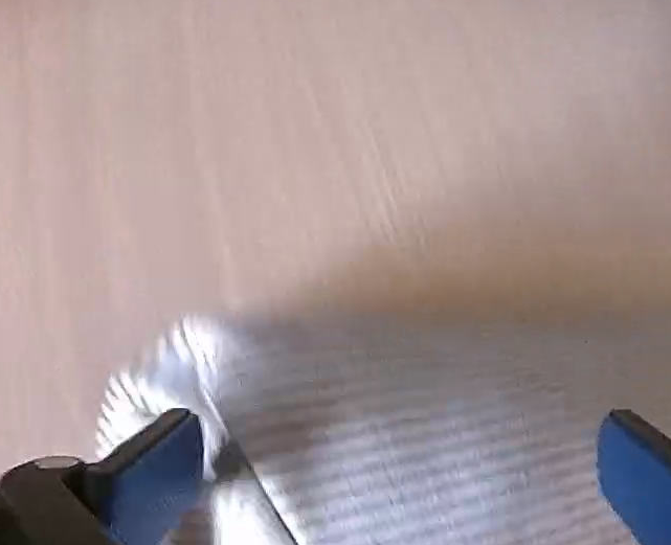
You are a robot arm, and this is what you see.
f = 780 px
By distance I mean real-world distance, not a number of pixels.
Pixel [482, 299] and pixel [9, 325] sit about 15 cm from each other.
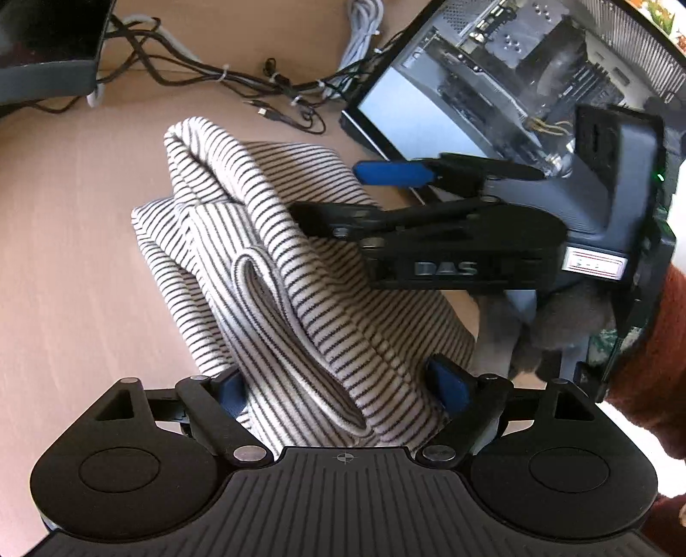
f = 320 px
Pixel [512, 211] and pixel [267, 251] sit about 10 cm from each other.
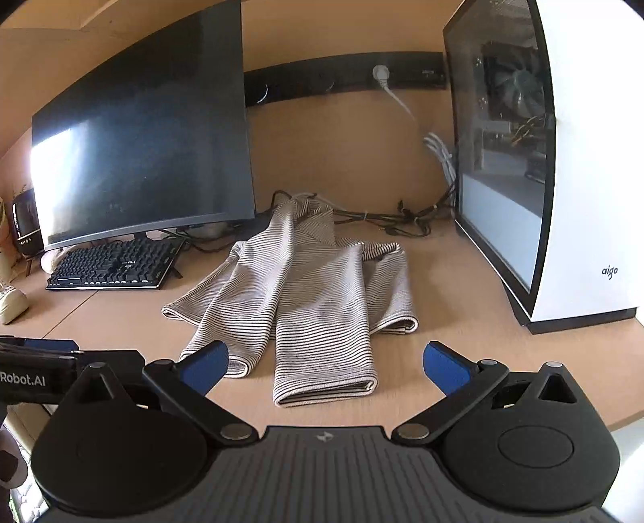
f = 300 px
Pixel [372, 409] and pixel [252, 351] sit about 14 cm from each other.
